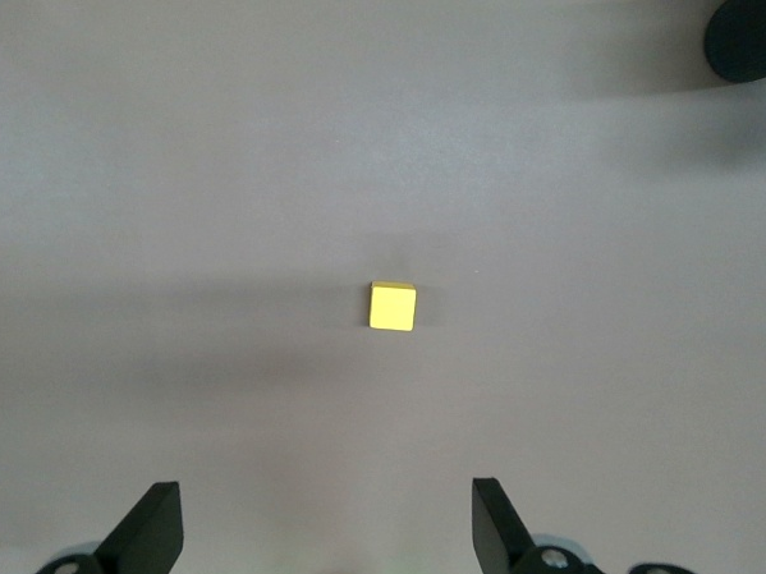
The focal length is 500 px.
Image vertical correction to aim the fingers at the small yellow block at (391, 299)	up
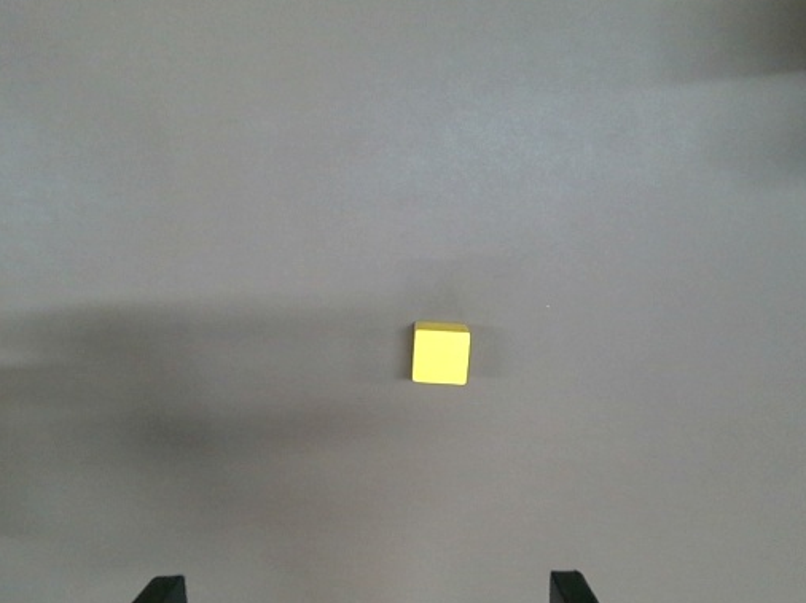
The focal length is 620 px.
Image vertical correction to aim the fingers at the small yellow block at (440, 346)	up
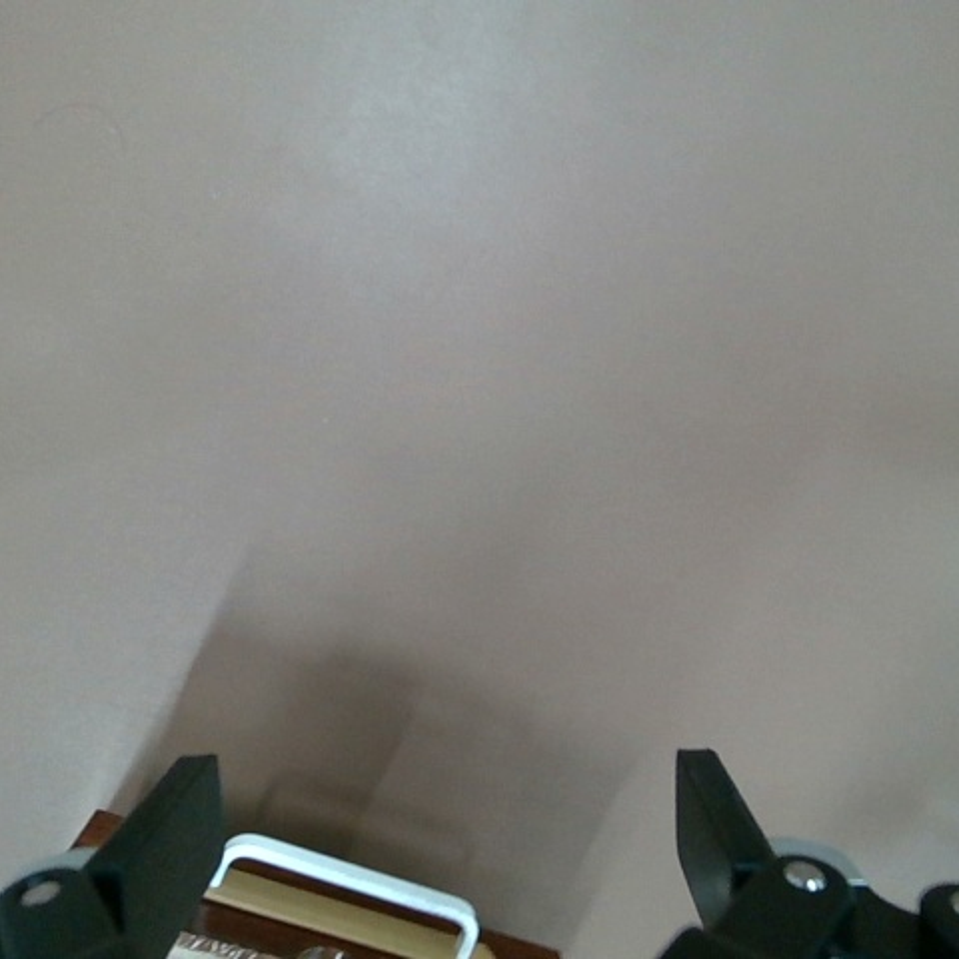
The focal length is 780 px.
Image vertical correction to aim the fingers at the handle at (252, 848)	down
